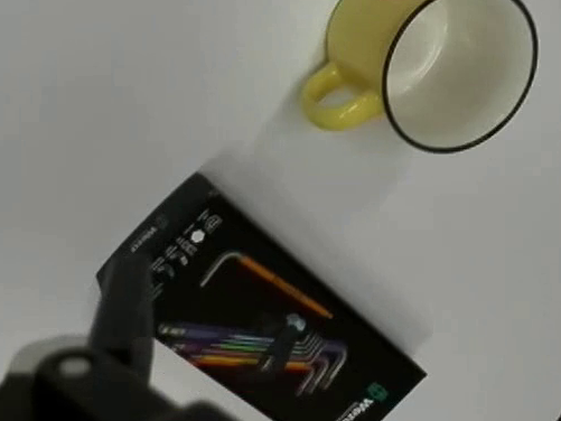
Query: is the point at (449, 93) further away than 120 cm from cam
Result: No
Query: What's the as-the-crow-flies distance from the point at (83, 114) to the point at (449, 93) (cm)? No need to be exact.
Result: Approx. 23 cm
Query: Distance from camera: which is greater, the point at (467, 372) or the point at (312, 57)?
Result: The point at (467, 372)
Query: For this image, determine the depth of the point at (417, 64). (in cm) No need to be exact.
Result: Approx. 53 cm
Query: camera to the point at (99, 49) distance pls
(in cm) No need to be exact.
Result: Approx. 46 cm
Query: Give the depth of the point at (83, 114) relative to the camera. (in cm) No need to be exact.
Result: Approx. 47 cm
